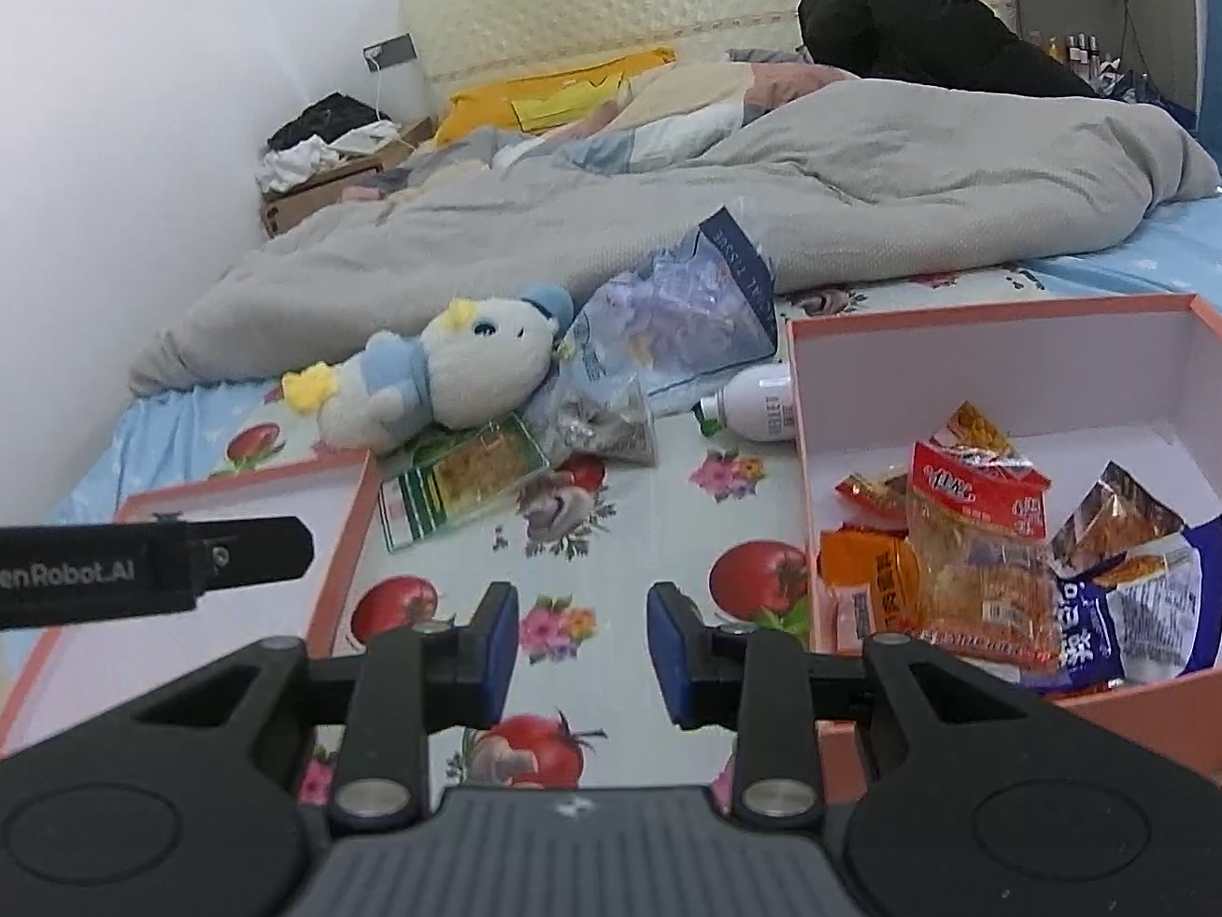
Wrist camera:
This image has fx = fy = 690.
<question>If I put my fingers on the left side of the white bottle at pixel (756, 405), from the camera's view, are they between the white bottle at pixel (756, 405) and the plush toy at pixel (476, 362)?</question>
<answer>yes</answer>
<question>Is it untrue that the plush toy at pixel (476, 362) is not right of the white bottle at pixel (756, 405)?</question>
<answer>no</answer>
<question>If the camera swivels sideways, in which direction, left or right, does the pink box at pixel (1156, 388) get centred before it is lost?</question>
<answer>right</answer>
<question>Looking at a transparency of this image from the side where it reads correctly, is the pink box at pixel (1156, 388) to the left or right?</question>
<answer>right</answer>
